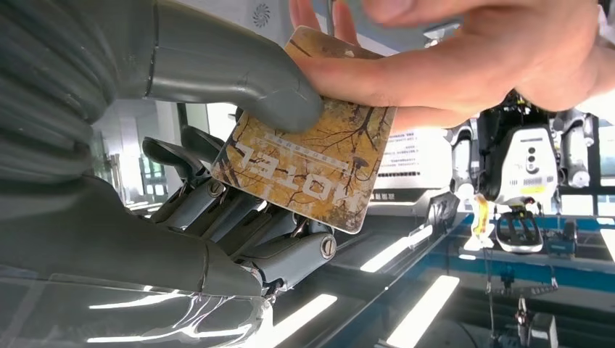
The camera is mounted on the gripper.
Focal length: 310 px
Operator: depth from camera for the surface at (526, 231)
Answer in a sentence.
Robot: In camera coordinates, the surface at (526, 231) has a depth of 1.64 meters.
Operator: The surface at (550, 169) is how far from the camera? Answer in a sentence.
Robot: The distance between the lens and the surface at (550, 169) is 1.50 meters.
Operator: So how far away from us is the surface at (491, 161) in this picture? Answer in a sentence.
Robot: The distance from the camera to the surface at (491, 161) comes out to 1.61 meters.
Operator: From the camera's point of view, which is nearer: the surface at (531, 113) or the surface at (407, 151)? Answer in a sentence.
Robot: Between the surface at (531, 113) and the surface at (407, 151), the one more in the foreground is the surface at (531, 113).
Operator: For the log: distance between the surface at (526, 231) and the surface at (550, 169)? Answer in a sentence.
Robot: The surface at (526, 231) and the surface at (550, 169) sit about 0.35 meters from each other.
